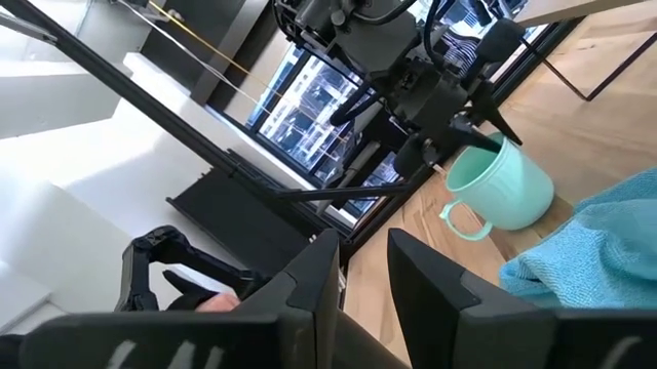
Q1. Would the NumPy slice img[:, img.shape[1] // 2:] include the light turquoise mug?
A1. yes

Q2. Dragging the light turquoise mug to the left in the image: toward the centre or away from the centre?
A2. toward the centre

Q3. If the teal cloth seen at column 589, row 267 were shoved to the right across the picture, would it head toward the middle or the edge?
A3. the edge

